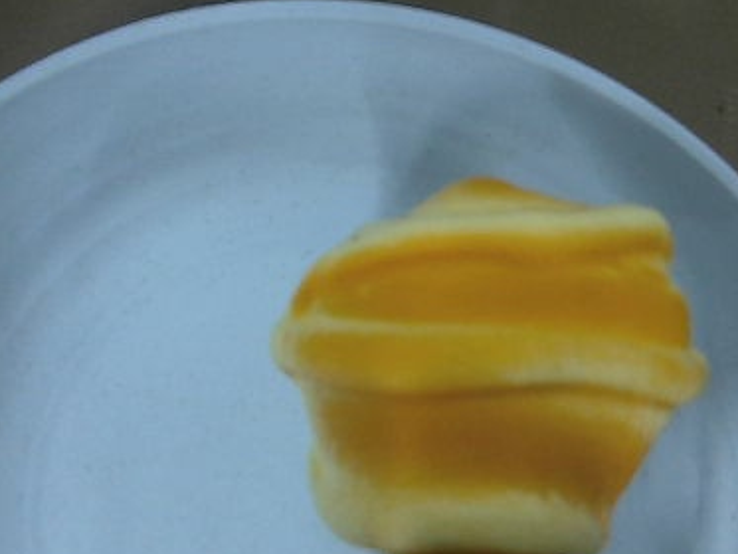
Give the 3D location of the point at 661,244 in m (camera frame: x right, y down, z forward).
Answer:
(0.046, -0.005, 0.142)

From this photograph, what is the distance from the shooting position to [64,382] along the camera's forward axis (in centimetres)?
17.6

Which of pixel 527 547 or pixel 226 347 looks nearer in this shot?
pixel 527 547

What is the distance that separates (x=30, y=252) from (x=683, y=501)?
0.131 m

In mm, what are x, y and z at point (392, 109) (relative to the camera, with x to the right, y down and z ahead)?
(4, -30, 164)

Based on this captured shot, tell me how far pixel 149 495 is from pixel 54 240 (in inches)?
2.03

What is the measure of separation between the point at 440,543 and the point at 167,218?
0.259 ft

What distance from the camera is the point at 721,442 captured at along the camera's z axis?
173 mm

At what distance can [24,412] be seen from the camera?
177mm

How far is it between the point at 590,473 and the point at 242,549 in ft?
0.254

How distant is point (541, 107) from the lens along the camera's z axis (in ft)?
0.535

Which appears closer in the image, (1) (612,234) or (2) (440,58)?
(1) (612,234)

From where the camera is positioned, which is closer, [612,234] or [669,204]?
[612,234]

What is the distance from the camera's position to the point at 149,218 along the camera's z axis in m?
0.170

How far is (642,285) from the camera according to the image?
13.9 centimetres

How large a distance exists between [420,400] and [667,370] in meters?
0.038

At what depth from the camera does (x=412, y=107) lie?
164 millimetres

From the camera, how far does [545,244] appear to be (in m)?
0.139

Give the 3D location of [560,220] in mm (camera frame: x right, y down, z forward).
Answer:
(30, -9, 141)

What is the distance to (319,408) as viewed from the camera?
139 millimetres

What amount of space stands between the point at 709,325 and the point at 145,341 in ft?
0.346
